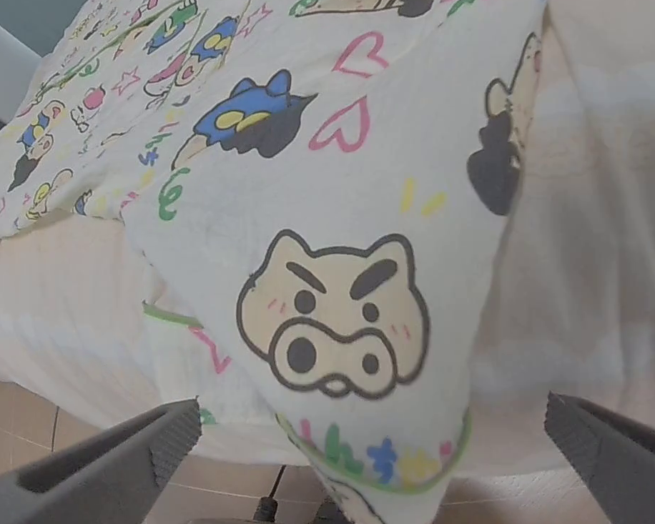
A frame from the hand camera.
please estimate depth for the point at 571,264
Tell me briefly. The camera is separated from the point at 571,264 by 8.3 centimetres.
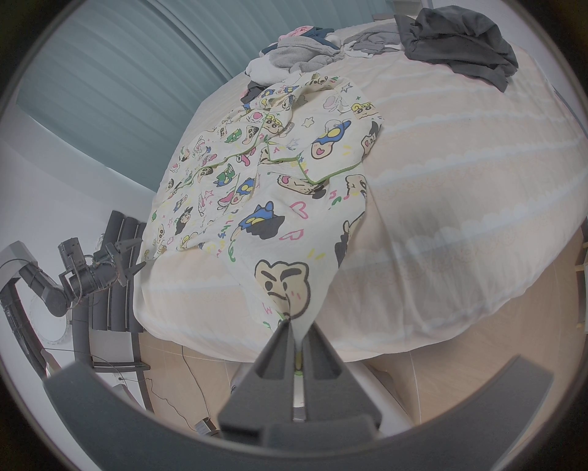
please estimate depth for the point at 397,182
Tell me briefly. The camera is separated from the point at 397,182 by 14.0 centimetres.
